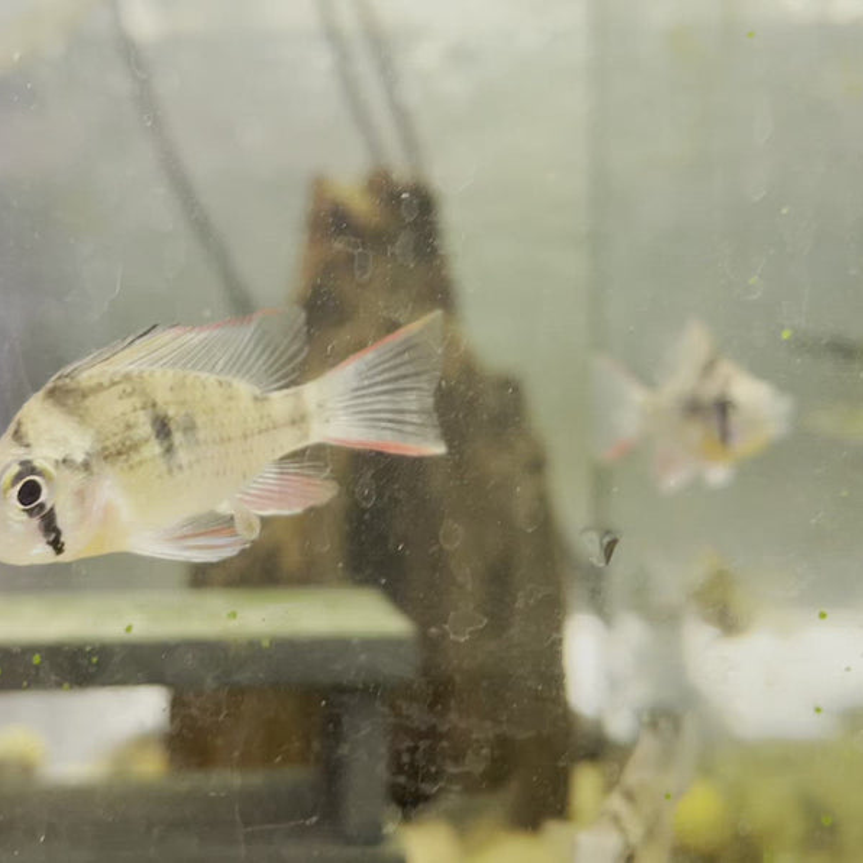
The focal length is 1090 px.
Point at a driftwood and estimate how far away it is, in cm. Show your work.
Position in the image: (414, 540)
Endpoints: (378, 173), (442, 789)
Size in the image = √((442 − 378)² + (789 − 173)²) = 619 px
Physical size ≈ 14.0 cm
Distance = focal length × physical size / size in the image = 1090 × 14.0 / 619 = 24.7 cm
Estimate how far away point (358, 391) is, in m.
0.239
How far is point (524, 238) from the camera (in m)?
0.248
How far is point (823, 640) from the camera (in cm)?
25.0
